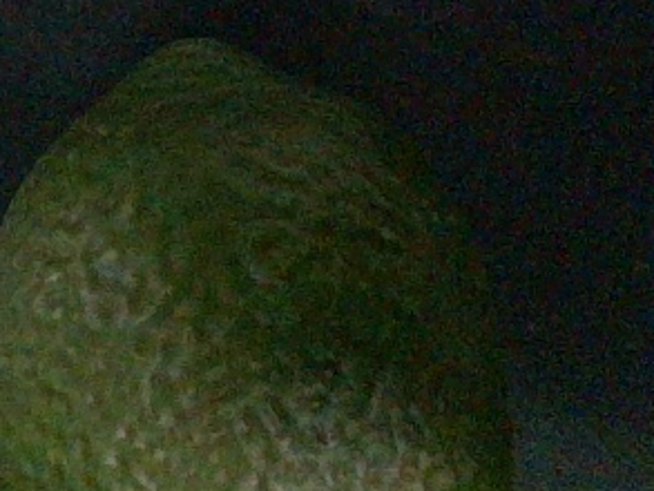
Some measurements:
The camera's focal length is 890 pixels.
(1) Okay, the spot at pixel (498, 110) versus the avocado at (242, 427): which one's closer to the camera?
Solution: avocado at (242, 427)
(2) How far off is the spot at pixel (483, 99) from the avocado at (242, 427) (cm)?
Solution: 8.4
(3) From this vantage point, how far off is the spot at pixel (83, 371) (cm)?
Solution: 7.8
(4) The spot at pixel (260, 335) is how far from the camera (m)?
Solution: 0.078
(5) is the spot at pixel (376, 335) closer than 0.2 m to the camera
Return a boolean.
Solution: true
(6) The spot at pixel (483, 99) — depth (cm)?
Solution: 14.5
